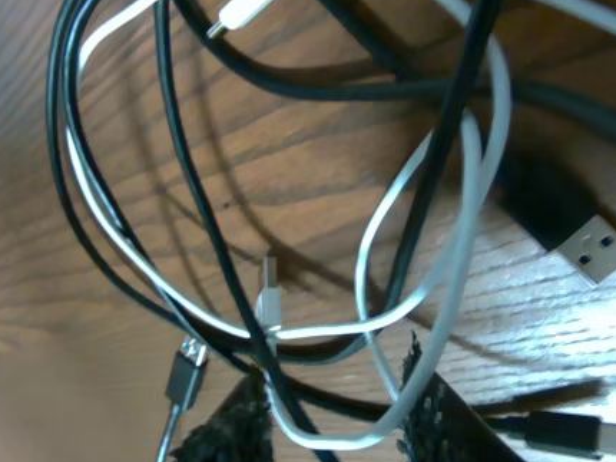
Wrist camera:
In the wrist camera view, aligning the jaws with the silver-tipped USB plug at (x=585, y=248) takes a move of 6.2 centimeters to the right and 2.4 centimeters up.
The remaining forward travel before the fingers are even with the silver-tipped USB plug at (x=585, y=248) is 2.7 centimeters.
